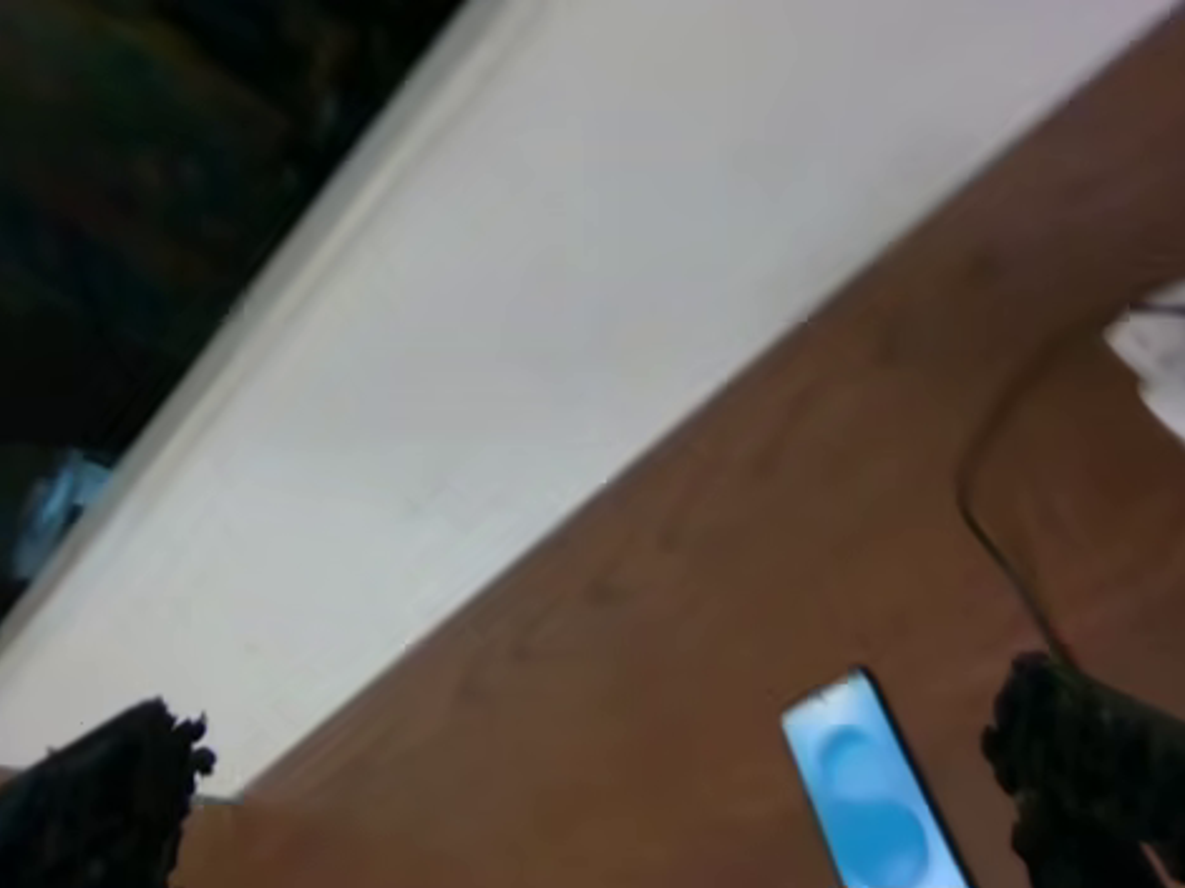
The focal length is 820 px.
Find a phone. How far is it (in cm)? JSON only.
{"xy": [899, 864], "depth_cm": 49.2}
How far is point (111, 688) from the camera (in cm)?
89.3
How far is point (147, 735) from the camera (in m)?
0.090
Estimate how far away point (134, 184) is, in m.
1.764
